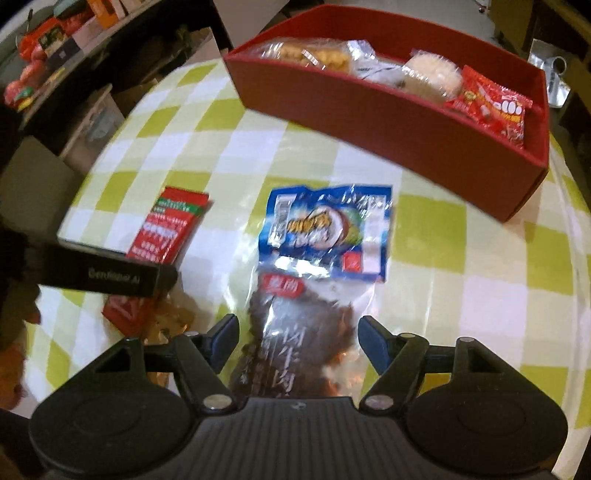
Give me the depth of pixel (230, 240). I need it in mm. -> It's 210 millimetres away.
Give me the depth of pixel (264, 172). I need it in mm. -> It's 227 millimetres away.
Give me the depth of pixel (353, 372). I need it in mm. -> It's 158 millimetres away.
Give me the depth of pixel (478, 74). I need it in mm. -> It's 183 millimetres away.
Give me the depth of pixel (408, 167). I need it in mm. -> It's 199 millimetres away.
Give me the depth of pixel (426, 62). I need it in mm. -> It's 193 millimetres away.
